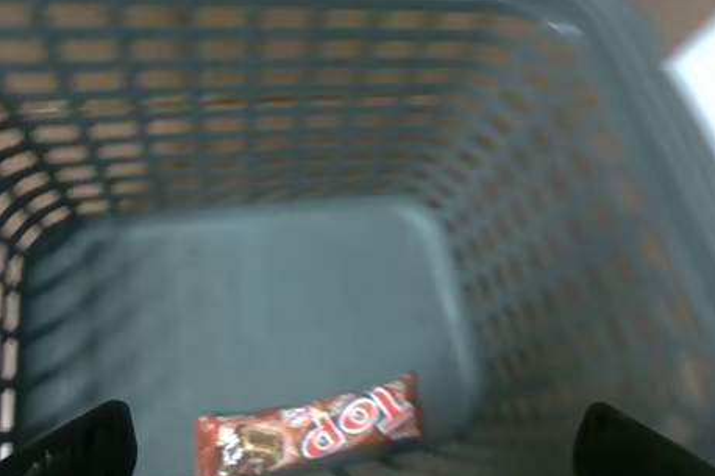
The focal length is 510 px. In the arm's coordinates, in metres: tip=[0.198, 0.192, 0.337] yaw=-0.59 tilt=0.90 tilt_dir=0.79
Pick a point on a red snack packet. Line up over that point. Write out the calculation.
Red snack packet: pixel (252, 445)
Where the gripper would land: (251, 467)
Offset right in the picture ~ -0.001 m
Offset up in the picture ~ 0.015 m
Picture right, in the arm's axes = (cos(yaw), sin(yaw)) = (cos(-0.59), sin(-0.59)) = (0.831, -0.556)
Picture up, in the arm's axes = (-sin(yaw), cos(yaw)) = (0.556, 0.831)
Move = offset right * picture right + offset up * picture up = -0.001 * (0.831, -0.556) + 0.015 * (0.556, 0.831) = (0.008, 0.013) m
Target = tip + move = (0.198, 0.192) + (0.008, 0.013) = (0.206, 0.205) m
Length of the move = sqrt(0.008**2 + 0.013**2) = 0.015 m
Lined up before the move (within 0.02 m)? 0.015 < 0.02, so yes
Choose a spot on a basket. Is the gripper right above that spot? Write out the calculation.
Basket: pixel (239, 191)
Where the gripper would land: (251, 467)
Offset right in the picture ~ -0.030 m
Offset up in the picture ~ 0.212 m
Picture right, in the arm's axes = (cos(yaw), sin(yaw)) = (cos(-0.59), sin(-0.59)) = (0.831, -0.556)
Picture up, in the arm's axes = (-sin(yaw), cos(yaw)) = (0.556, 0.831)
Move = offset right * picture right + offset up * picture up = -0.030 * (0.831, -0.556) + 0.212 * (0.556, 0.831) = (0.093, 0.193) m
Target = tip + move = (0.198, 0.192) + (0.093, 0.193) = (0.291, 0.385) m
Length of the move = sqrt(0.093**2 + 0.193**2) = 0.214 m
Lined up (within 0.02 m)? 0.214 >= 0.02, so no
